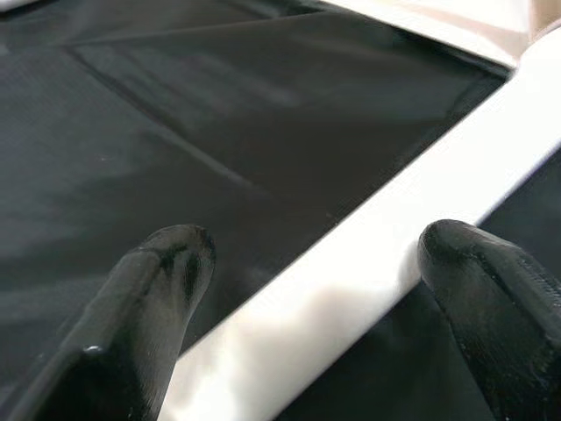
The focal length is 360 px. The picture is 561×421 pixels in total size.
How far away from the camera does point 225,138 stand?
0.634 feet

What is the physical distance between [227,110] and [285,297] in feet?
0.447

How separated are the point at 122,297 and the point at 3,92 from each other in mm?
276

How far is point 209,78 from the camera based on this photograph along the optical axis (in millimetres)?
234

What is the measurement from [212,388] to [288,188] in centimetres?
9.4

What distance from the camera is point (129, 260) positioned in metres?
0.072

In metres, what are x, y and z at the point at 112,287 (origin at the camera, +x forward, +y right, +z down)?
(0.065, -0.031, 0.014)

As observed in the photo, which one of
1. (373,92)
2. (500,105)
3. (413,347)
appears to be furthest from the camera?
(373,92)

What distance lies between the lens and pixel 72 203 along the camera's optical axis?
172 mm

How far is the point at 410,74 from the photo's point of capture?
213 millimetres

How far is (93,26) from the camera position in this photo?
313mm

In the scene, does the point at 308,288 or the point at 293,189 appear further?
the point at 293,189

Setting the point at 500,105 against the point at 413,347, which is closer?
the point at 413,347

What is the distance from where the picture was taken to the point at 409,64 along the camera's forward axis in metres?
0.219

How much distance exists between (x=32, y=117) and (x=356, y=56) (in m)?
0.212

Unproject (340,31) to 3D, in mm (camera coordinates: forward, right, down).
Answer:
(256, 41, -129)

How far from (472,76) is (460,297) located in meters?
0.167

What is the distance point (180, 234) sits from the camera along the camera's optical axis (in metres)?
0.087

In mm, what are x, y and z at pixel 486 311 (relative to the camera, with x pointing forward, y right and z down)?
(72, 41, 21)

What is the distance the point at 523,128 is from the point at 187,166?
0.149 metres

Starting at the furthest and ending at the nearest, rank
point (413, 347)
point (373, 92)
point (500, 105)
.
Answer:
point (373, 92) > point (500, 105) > point (413, 347)

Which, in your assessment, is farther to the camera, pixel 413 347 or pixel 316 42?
pixel 316 42

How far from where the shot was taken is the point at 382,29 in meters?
0.250
